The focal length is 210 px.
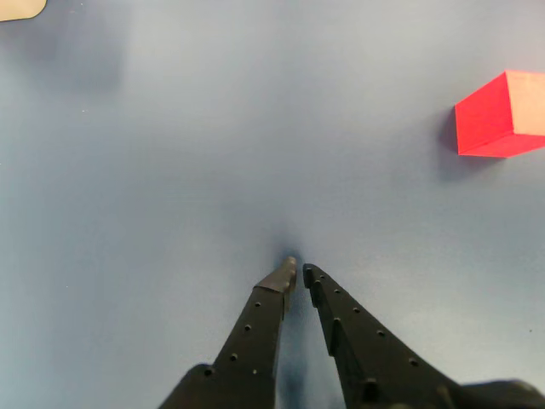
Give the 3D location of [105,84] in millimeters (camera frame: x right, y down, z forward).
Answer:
(-127, -94, 164)

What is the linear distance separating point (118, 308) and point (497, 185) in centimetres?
27.0

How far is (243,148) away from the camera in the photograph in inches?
6.00

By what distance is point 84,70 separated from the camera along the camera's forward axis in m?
0.166

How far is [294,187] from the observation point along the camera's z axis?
0.479 ft

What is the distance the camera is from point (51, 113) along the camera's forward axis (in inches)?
6.45

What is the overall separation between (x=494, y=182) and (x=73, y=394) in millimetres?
320

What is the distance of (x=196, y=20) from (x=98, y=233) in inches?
7.13

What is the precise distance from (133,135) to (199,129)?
0.051 m

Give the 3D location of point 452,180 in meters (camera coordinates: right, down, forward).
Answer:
(0.124, -0.016, 0.139)

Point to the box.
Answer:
(20, 8)

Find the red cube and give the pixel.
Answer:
(501, 116)

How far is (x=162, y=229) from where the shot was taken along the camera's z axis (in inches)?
5.87

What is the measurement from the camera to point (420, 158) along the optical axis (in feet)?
0.468

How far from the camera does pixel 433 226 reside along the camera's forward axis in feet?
0.448

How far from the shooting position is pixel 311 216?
0.143m
